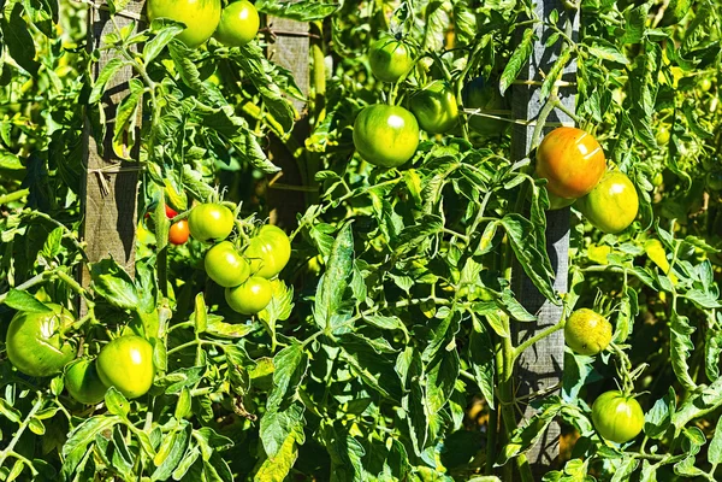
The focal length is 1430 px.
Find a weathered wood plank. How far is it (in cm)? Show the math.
Pixel: (278, 152)
Edges: (288, 224), (293, 22)
Span in the image = √((293 - 288)² + (224 - 22)²) = 202 px
Physical span ≈ 27.6 cm
Distance from the camera = focal length × physical span / span in the image = 1430 × 27.6 / 202 = 195.4 cm
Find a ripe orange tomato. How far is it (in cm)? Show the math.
Pixel: (570, 162)
Edges: (555, 129), (586, 193)
Span in the image = √((586 - 555)² + (193 - 129)²) = 71 px
Physical span ≈ 7.1 cm
Distance from the camera = focal length × physical span / span in the image = 1430 × 7.1 / 71 = 143.0 cm
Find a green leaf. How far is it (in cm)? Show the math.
Pixel: (335, 278)
Edges: (321, 327), (349, 223)
Span in the image = √((349 - 321)² + (327 - 223)²) = 108 px
Physical span ≈ 10.1 cm
Distance from the camera = focal length × physical span / span in the image = 1430 × 10.1 / 108 = 133.7 cm
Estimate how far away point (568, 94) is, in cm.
153.6
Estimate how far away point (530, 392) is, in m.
1.599
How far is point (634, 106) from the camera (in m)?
1.455
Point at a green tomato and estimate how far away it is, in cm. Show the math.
Pixel: (40, 341)
Edges: (22, 371), (61, 306)
Span in the image = √((61 - 22)² + (371 - 306)²) = 76 px
Physical span ≈ 7.2 cm
Distance from the camera = focal length × physical span / span in the image = 1430 × 7.2 / 76 = 135.5 cm
